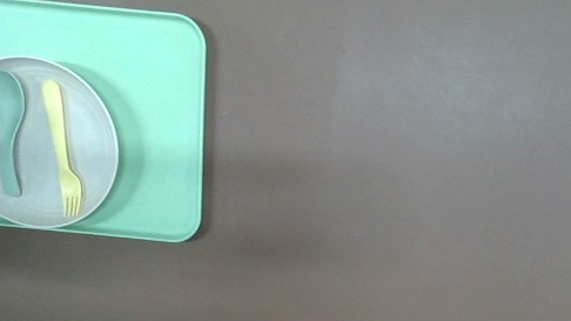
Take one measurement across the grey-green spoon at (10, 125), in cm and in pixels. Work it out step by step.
Physical size ≈ 14.6 cm
Edge pixels: (5, 71), (18, 195)
Size in pixels = √((18 - 5)² + (195 - 71)²) = 125 px
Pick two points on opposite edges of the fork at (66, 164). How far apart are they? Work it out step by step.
Physical size ≈ 16.0 cm
Edge pixels: (51, 81), (75, 215)
Size in pixels = √((75 - 51)² + (215 - 81)²) = 136 px
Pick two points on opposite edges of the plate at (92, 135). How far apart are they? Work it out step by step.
Physical size ≈ 20.1 cm
Edge pixels: (45, 60), (45, 228)
Size in pixels = 228 - 60 = 168 px
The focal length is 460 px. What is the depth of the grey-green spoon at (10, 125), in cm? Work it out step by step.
Depth = focal length × physical size / size in pixels = 460 × 14.6 / 125 = 53.7 cm
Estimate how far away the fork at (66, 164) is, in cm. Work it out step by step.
Depth = focal length × physical size / size in pixels = 460 × 16.0 / 136 = 54.1 cm
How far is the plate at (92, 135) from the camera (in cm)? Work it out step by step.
Depth = focal length × physical size / size in pixels = 460 × 20.1 / 168 = 55.0 cm
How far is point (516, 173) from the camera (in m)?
0.54
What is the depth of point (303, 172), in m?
0.55
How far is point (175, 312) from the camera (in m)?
0.59
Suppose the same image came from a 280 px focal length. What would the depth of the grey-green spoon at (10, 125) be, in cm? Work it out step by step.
Depth = focal length × physical size / size in pixels = 280 × 14.6 / 125 = 32.7 cm
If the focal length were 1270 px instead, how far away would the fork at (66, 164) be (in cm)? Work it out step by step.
Depth = focal length × physical size / size in pixels = 1270 × 16.0 / 136 = 149.4 cm
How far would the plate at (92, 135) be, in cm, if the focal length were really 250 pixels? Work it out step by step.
Depth = focal length × physical size / size in pixels = 250 × 20.1 / 168 = 29.9 cm
